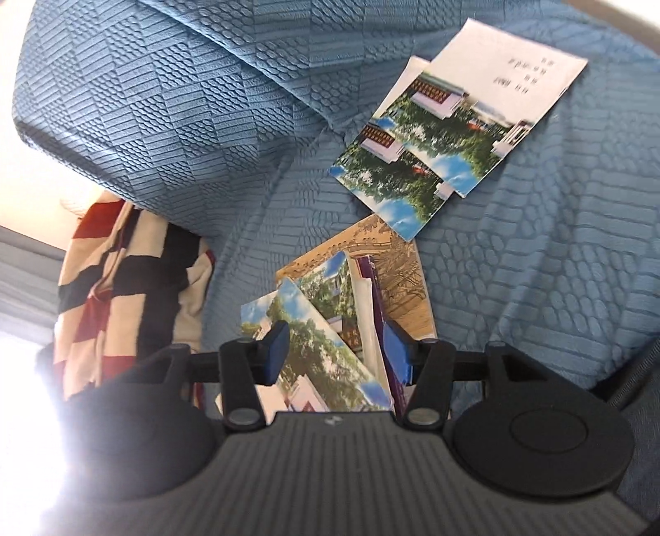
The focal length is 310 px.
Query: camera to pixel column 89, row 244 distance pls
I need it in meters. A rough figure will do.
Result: 0.52 m
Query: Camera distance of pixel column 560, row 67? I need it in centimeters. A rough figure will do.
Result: 17 cm
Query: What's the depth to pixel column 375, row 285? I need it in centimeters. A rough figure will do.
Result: 23 cm
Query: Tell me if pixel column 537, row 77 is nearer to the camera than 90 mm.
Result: No
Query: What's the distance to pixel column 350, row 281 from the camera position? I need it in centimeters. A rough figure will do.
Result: 23 cm
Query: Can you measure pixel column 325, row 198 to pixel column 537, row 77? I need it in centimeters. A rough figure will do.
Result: 27 cm
